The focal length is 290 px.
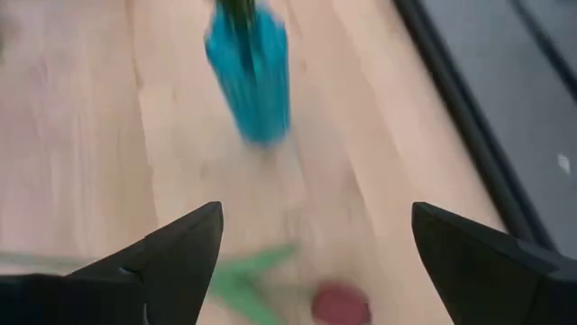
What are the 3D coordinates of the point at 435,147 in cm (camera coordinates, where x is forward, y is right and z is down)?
(28.1, 14.1, -1.6)

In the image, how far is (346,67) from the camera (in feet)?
1.011

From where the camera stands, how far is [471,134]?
0.271 m

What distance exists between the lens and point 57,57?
0.316 metres

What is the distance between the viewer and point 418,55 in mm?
311

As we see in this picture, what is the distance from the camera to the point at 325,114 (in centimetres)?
29.2

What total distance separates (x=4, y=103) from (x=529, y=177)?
52.2 centimetres

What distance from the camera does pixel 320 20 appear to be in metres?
0.326

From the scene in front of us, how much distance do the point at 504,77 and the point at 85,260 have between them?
17.37 inches

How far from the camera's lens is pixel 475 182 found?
10.64 inches

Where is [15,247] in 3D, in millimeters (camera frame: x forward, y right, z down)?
(257, -245, 75)

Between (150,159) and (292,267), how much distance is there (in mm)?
169

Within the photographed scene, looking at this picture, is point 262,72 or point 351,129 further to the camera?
point 351,129

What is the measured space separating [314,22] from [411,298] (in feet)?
0.965

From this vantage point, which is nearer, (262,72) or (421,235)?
(421,235)

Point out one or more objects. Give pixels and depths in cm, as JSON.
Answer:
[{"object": "red tulip", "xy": [340, 303], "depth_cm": 22.0}]

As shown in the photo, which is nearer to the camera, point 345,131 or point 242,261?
point 242,261

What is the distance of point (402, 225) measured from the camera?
26.0cm
